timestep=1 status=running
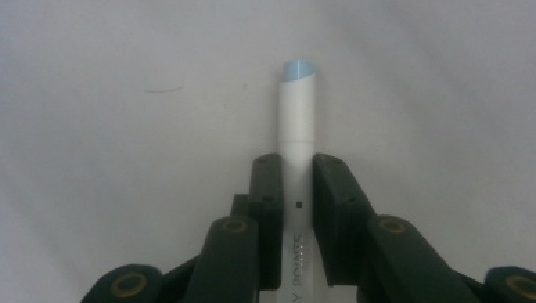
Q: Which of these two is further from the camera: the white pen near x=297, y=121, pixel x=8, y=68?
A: Pixel x=8, y=68
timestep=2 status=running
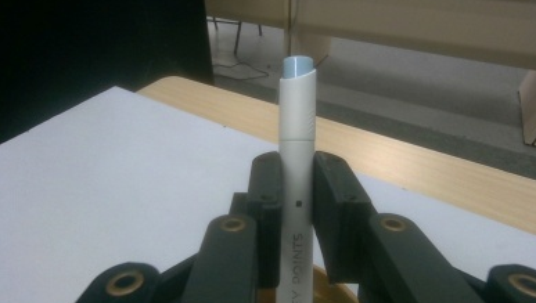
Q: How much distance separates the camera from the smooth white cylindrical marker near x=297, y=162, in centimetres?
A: Approximately 8.8 cm
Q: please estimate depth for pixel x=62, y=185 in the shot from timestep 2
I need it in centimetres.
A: Approximately 27.9 cm
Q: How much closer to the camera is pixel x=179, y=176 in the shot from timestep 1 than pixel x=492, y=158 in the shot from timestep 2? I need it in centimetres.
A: 116.9 cm
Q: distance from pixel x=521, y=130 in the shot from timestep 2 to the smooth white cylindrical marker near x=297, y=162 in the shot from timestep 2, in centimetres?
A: Approximately 178.5 cm
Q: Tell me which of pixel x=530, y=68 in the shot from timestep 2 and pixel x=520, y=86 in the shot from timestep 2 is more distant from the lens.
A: Pixel x=520, y=86 in the shot from timestep 2
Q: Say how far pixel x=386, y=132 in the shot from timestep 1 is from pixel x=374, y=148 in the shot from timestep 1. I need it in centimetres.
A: Approximately 0.7 cm
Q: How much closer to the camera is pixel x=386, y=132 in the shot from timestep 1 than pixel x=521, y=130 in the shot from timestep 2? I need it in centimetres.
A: 130.0 cm
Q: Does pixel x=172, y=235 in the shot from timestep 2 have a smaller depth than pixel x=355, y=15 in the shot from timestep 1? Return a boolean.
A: False
